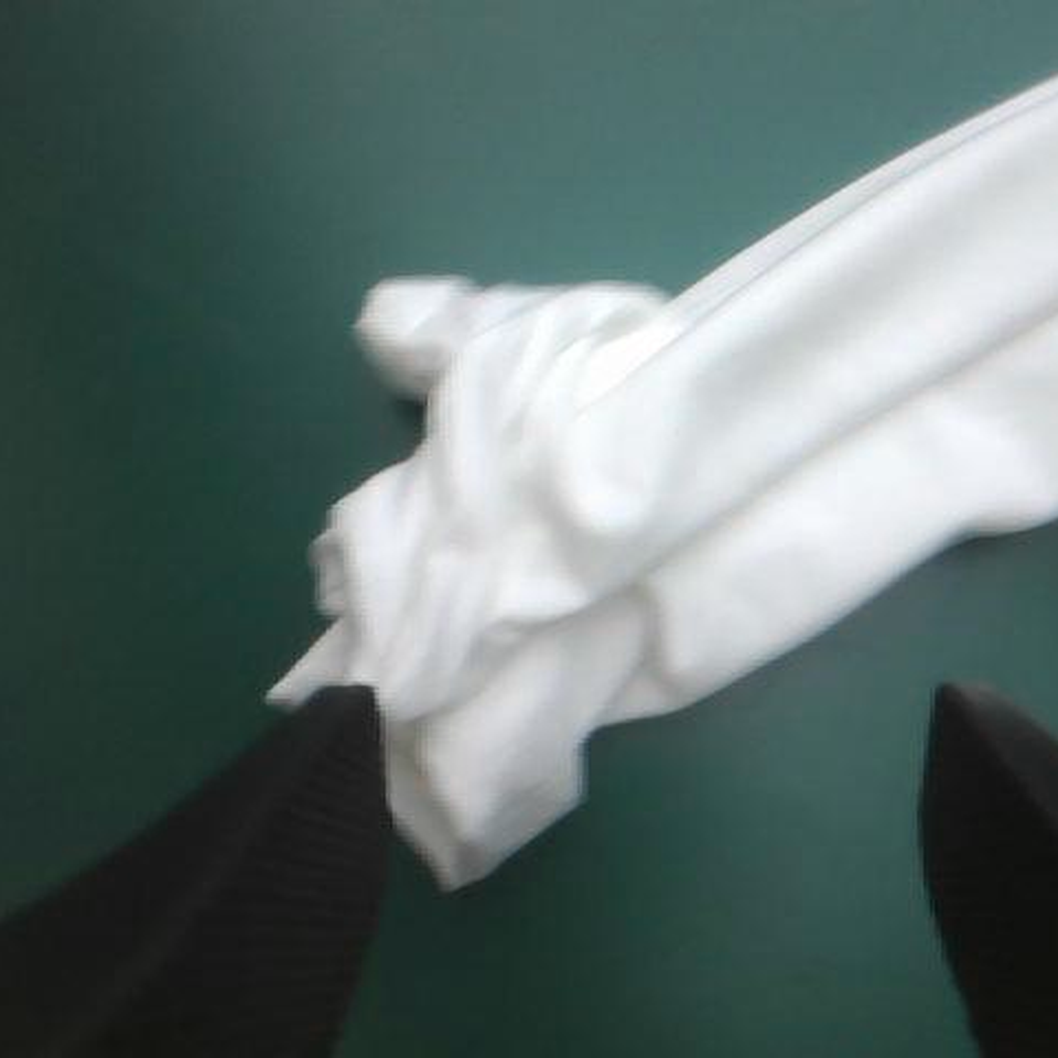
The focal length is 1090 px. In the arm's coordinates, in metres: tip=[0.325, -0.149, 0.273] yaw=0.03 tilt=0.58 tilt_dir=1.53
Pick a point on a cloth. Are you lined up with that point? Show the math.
Cloth: at (653, 490)
Going straight down, the gripper lands at: (632, 735)
Error right in the picture ≈ 0.008 m
Error up in the picture ≈ 0.069 m
Picture right, in the arm's axes = (cos(yaw), sin(yaw)) = (cos(0.03), sin(0.03)) = (1.000, 0.030)
Picture up, in the arm's axes = (-sin(yaw), cos(yaw)) = (-0.030, 1.000)
Move = error right × picture right + error up × picture up = 0.008 × (1.000, 0.030) + 0.069 × (-0.030, 1.000) = (0.006, 0.069) m
Target = tip + move = (0.325, -0.149) + (0.006, 0.069) = (0.331, -0.080) m
Distance to move = √(0.006² + 0.069²) = 0.069 m
Lined up (within 0.02 m)? 0.069 ≥ 0.02, so no
